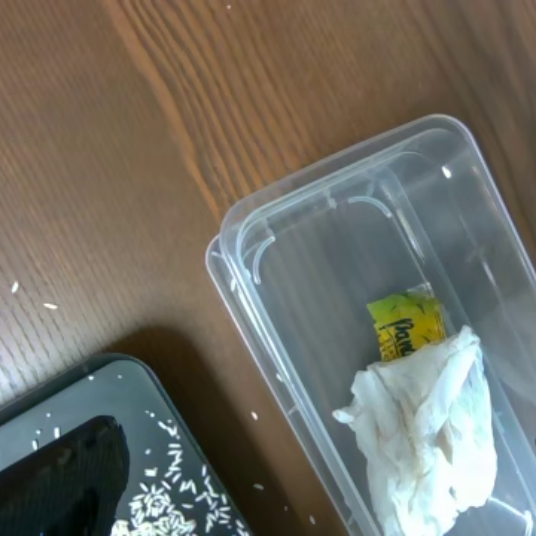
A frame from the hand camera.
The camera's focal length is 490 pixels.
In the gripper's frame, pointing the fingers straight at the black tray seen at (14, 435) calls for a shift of 17.6 centimetres left and 13.0 centimetres down.
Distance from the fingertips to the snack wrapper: 22.4 centimetres.
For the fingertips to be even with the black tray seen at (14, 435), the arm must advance 12.9 centimetres.
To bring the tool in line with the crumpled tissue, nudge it right.
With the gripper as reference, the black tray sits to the left.
